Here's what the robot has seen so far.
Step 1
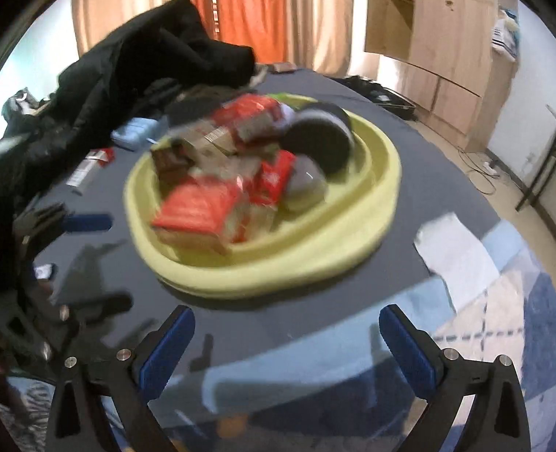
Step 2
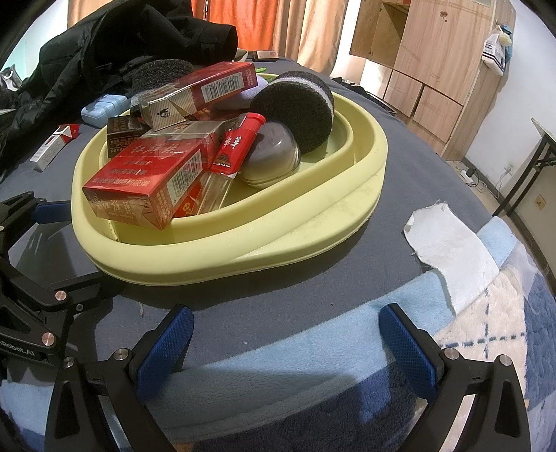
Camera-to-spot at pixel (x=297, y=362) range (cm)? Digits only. 10.0
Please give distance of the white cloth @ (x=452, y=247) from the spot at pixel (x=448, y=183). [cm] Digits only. 11.8
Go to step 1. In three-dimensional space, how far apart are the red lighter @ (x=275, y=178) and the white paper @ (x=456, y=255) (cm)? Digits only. 18.9
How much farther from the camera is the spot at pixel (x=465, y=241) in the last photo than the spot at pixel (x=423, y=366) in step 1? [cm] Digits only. 9.2
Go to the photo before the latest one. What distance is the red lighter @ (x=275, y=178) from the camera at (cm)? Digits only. 19.4
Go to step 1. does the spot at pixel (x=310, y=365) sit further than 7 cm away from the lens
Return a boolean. True
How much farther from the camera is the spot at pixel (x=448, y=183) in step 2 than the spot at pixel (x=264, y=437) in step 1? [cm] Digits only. 11.1
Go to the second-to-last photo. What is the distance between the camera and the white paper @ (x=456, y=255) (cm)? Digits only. 17.1
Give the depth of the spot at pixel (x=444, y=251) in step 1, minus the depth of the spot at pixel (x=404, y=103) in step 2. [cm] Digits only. -118.8
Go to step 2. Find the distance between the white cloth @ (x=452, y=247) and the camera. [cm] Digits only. 14.7
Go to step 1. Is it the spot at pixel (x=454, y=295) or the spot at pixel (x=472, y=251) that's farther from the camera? spot at pixel (x=472, y=251)
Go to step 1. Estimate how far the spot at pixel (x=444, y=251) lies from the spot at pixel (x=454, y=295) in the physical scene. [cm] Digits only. 4.8
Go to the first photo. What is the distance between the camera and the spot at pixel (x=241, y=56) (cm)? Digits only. 34.3
